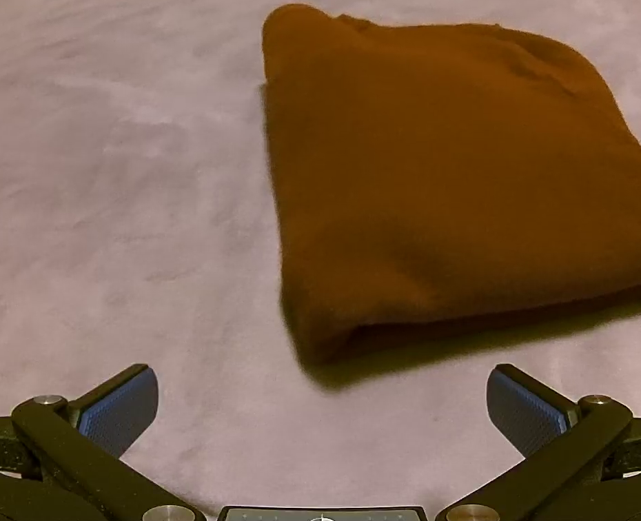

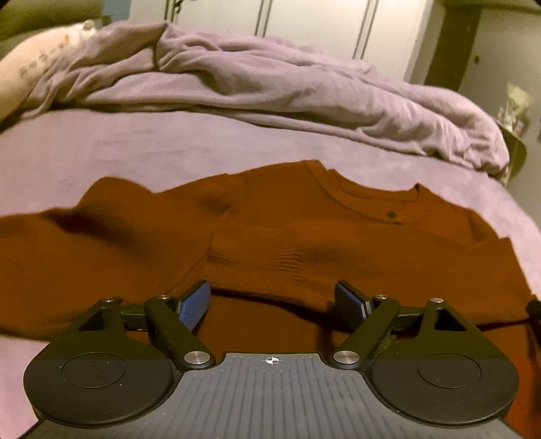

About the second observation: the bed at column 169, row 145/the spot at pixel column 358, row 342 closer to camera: The spot at pixel column 358, row 342
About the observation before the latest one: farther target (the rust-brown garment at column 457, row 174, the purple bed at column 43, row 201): The purple bed
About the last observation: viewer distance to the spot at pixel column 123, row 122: 37.2 cm
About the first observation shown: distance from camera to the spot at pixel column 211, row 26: 42.4 cm
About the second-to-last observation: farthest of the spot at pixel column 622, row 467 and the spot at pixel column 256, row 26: The spot at pixel column 256, row 26
